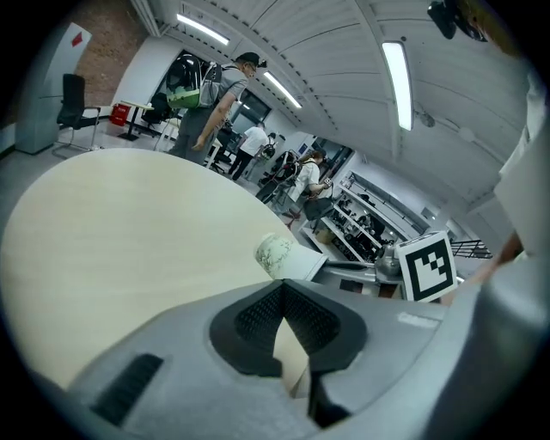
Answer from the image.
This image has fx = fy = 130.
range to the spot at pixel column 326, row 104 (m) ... 2.34
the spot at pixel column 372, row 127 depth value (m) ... 2.04
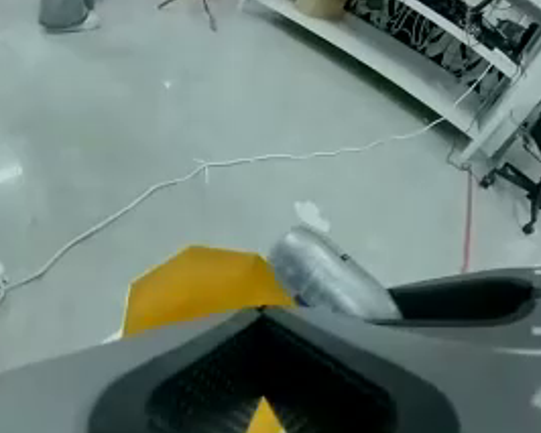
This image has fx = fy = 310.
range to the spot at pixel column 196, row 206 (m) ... 0.77
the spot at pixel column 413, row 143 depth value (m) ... 1.57
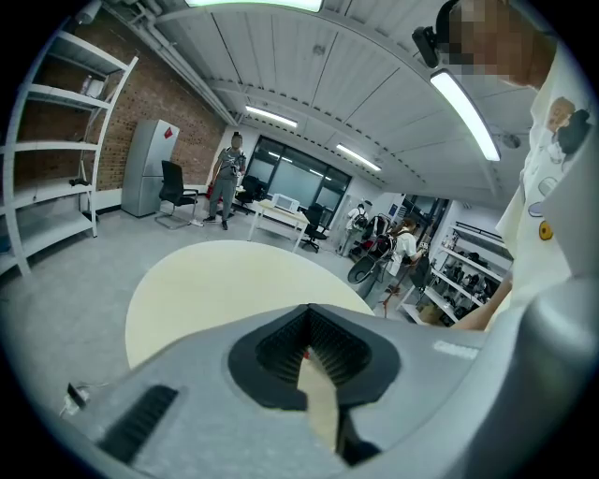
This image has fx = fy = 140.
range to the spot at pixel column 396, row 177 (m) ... 3.55
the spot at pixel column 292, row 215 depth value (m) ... 2.51
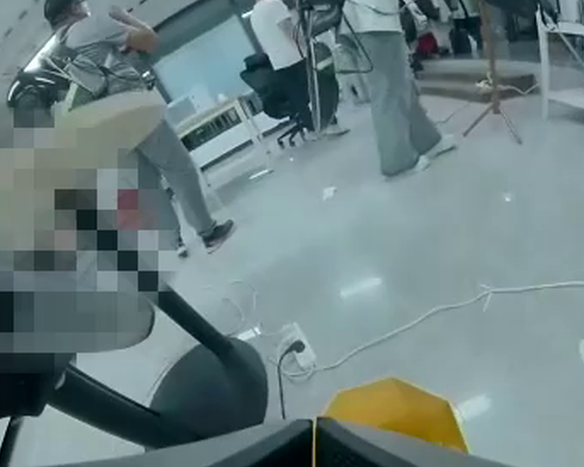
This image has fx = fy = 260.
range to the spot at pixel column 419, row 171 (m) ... 1.36
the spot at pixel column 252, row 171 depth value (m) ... 2.91
